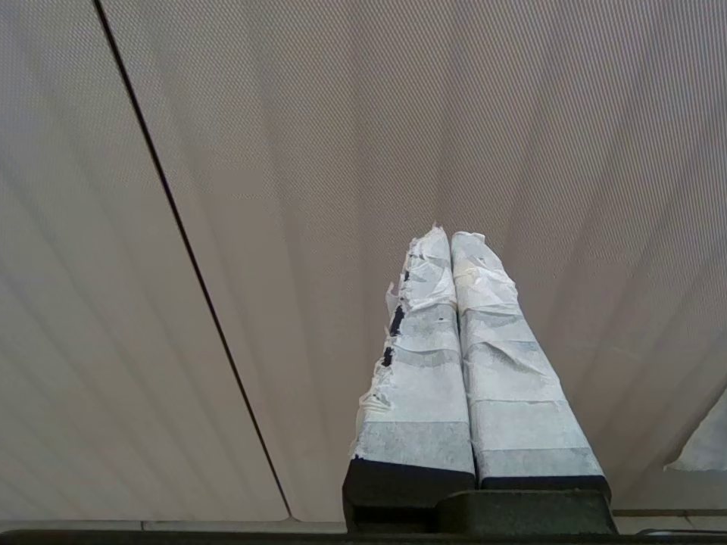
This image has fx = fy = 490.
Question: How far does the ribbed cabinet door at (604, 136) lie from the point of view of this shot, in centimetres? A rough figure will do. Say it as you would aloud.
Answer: Fifty-four centimetres

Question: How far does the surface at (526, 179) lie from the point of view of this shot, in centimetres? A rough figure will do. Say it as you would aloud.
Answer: Fifty-eight centimetres

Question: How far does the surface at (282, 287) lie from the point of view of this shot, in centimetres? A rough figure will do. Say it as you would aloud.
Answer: Seventy-three centimetres

